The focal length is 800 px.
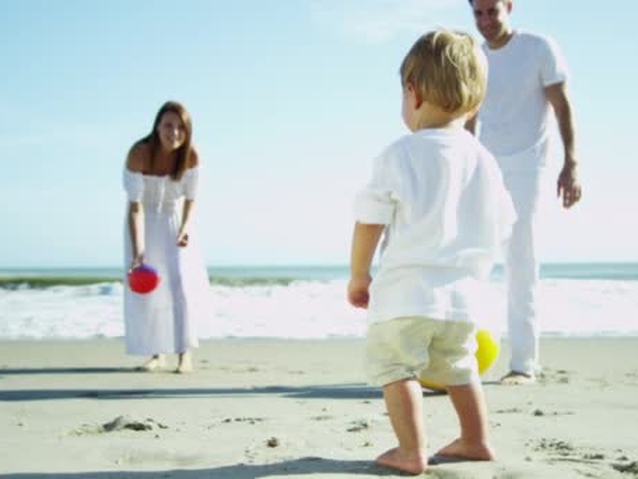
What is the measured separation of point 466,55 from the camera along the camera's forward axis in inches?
100.0

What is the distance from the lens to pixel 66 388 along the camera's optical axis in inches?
190

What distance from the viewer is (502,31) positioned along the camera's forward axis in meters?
4.82

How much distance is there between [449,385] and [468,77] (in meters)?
1.00

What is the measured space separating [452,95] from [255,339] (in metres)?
5.75

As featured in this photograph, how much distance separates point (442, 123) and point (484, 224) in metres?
0.35

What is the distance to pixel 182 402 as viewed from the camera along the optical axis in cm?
422

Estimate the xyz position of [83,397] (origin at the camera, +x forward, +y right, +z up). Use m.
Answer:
(4.46, -1.30, -0.87)

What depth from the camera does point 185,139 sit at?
234 inches

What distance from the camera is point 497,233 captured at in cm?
262

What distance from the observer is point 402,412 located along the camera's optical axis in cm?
249

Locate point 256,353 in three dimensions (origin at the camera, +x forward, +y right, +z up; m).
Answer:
(6.80, -0.53, -0.97)

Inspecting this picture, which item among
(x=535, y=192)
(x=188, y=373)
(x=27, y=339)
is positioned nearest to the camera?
(x=535, y=192)

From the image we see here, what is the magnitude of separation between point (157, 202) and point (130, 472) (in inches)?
146

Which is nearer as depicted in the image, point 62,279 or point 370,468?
point 370,468

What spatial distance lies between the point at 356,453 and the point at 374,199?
948 mm

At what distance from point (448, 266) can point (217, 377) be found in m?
3.25

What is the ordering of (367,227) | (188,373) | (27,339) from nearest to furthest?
(367,227)
(188,373)
(27,339)

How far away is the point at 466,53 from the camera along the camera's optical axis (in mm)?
2541

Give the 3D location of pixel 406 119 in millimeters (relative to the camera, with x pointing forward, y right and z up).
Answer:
(2680, 294, 402)

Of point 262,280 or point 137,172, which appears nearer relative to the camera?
point 137,172

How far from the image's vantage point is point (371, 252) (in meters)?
2.50
